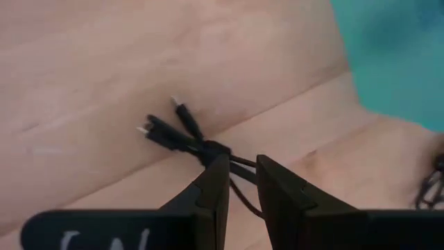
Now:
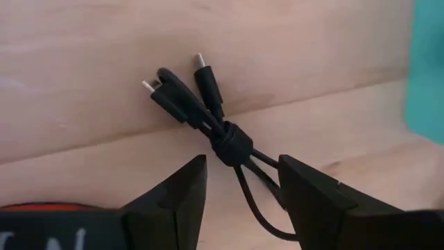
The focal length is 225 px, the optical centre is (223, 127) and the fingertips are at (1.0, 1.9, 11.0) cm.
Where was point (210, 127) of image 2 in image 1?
[195, 148]
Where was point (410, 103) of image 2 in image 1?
[361, 89]
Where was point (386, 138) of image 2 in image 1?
[350, 122]
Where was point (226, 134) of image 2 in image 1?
[206, 150]
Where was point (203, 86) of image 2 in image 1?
[184, 119]
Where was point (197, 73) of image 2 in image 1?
[177, 111]
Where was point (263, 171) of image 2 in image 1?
[251, 172]
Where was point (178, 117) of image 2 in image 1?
[169, 147]
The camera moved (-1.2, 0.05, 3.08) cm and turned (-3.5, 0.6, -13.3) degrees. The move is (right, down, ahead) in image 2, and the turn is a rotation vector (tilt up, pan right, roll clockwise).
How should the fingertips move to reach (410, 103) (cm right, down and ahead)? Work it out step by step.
Match in image 1: (361, 89)
Lens distortion: small
With the camera's turn undone = (361, 89) rotated by (3.5, -0.6, 13.3) degrees = (365, 108)
Shift in x = 365 - 410 = -45 px
Pixels from centre = 365 - 223 = 142 px
Depth = (focal length × move right - pixels from centre × move ahead) / shift = (225 × (-1.2) - 142 × 3.08) / (-45) = (-270 - 437.36) / (-45) = -707.36 / (-45) = 15.7 cm
Right of the camera ≈ 13.2 cm
Down from the camera ≈ -1.6 cm
From the fingertips = (right, down, depth) - fingertips = (13.2, -1.6, 15.7) - (1.0, 1.9, 11.0) = (12.2, -3.5, 4.7) cm
Between the fingers? no
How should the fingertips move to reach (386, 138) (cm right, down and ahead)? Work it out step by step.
Match in image 1: (350, 122)
Lens distortion: small
With the camera's turn undone = (350, 122) rotated by (3.5, -0.6, 13.3) degrees = (346, 137)
Shift in x = 346 - 386 = -40 px
Pixels from centre = 346 - 223 = 123 px
Depth = (focal length × move right - pixels from centre × move ahead) / shift = (225 × (-1.2) - 123 × 3.08) / (-40) = (-270 - 378.84) / (-40) = -648.84 / (-40) = 16.2 cm
Right of the camera = (x - centre x) × depth / focal length = (386 - 223) × 16.2 / 225 = 11.7 cm
Down from the camera = (y - centre y) × depth / focal length = (138 - 127) × 16.2 / 225 = 0.8 cm
From the fingertips = (right, down, depth) - fingertips = (11.7, 0.8, 16.2) - (1.0, 1.9, 11.0) = (10.7, -1.1, 5.2) cm
Between the fingers? no
